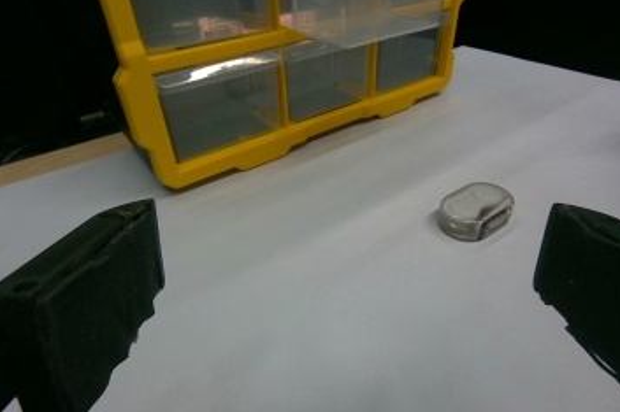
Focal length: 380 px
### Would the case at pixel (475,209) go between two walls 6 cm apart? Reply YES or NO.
YES

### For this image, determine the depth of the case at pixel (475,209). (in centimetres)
approx. 29.1 cm

